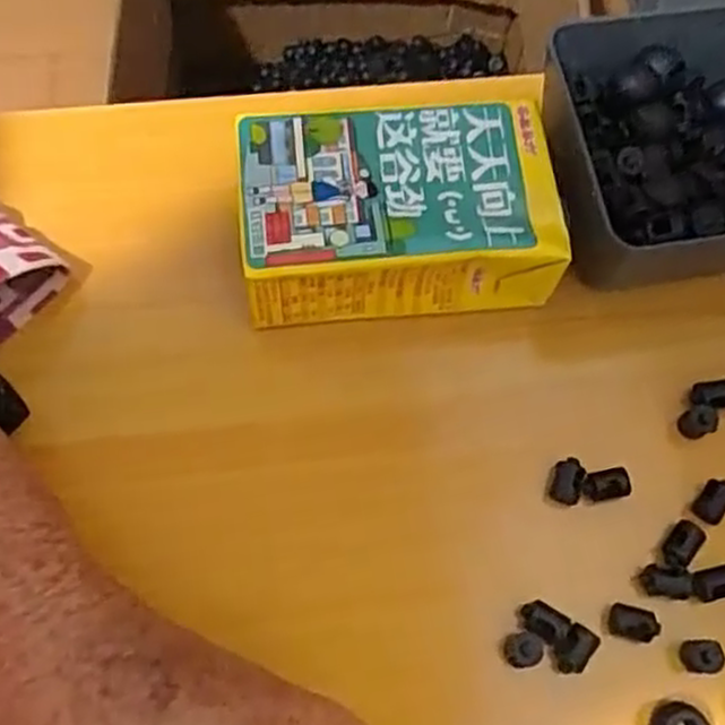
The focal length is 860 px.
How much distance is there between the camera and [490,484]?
29.5cm

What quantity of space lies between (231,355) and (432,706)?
12.9cm

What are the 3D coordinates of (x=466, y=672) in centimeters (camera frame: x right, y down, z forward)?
(3.2, 9.5, 27.4)

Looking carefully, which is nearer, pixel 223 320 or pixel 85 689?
pixel 85 689

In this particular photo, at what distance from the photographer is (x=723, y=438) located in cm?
30.1

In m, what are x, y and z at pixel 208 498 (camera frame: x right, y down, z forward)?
(-0.050, 0.044, 0.285)

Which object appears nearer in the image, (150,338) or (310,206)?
(310,206)

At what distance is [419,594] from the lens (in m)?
0.282

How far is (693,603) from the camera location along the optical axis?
28.0cm

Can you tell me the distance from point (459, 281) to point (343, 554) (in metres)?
0.099

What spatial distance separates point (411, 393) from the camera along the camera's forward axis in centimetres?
30.1

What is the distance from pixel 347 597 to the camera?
279mm

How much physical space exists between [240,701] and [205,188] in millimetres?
185

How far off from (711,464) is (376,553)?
12.0 centimetres

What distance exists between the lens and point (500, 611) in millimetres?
281

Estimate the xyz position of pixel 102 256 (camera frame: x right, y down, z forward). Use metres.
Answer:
(-0.095, -0.039, 0.313)

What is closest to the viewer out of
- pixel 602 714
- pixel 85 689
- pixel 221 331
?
pixel 85 689

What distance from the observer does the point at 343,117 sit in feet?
0.931

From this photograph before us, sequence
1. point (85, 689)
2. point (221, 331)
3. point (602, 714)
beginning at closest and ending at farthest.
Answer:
point (85, 689)
point (602, 714)
point (221, 331)

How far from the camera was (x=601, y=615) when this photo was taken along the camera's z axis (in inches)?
11.06

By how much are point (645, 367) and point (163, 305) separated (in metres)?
0.173

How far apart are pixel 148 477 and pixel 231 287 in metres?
0.071
